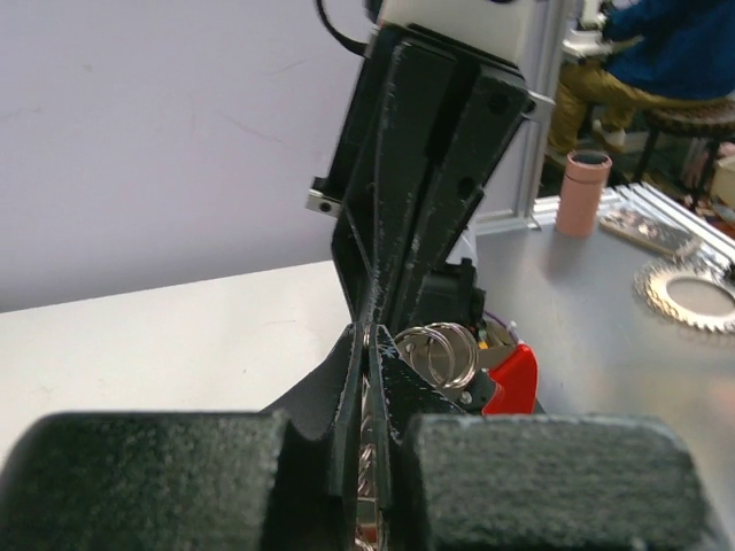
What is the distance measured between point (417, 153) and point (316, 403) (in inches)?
4.47

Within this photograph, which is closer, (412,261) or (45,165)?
(412,261)

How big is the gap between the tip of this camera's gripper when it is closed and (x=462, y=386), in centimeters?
4.4

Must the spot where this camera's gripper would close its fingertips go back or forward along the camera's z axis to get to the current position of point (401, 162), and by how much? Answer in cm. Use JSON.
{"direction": "forward", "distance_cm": 1.9}

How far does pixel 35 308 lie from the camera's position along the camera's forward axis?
0.723 meters

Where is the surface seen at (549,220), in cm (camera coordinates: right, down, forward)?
(33.3, -11.4, 83.4)

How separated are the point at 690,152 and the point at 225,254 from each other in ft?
8.731

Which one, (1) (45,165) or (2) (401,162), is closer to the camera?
(2) (401,162)

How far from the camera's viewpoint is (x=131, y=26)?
22.66 inches

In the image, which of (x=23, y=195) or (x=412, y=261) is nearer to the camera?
(x=412, y=261)

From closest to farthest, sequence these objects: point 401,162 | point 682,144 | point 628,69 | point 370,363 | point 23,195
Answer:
point 370,363, point 401,162, point 23,195, point 628,69, point 682,144

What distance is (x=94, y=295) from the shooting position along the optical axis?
79.0cm

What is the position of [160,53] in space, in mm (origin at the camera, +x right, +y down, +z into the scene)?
(-281, -307, 599)

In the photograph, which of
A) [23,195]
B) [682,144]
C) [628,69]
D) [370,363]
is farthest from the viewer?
[682,144]

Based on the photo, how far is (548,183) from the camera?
7.529 ft

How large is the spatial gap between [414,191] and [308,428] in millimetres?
119

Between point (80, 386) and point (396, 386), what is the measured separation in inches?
25.23

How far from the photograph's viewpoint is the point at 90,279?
77.1 cm

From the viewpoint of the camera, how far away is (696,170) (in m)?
2.355

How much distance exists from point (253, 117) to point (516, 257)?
18.63 inches

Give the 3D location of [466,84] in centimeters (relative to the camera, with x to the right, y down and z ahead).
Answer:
(3.6, -7.2, 16.4)

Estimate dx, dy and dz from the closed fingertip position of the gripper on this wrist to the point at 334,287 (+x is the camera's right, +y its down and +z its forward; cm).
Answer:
(-5.5, -0.9, 58.6)

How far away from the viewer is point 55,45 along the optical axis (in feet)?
1.877

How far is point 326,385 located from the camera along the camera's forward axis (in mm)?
93

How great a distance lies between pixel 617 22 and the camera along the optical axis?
1.654 metres

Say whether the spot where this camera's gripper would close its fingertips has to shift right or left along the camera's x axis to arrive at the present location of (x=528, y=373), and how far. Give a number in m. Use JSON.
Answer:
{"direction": "right", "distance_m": 0.069}

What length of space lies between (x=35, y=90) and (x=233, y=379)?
46.9 cm
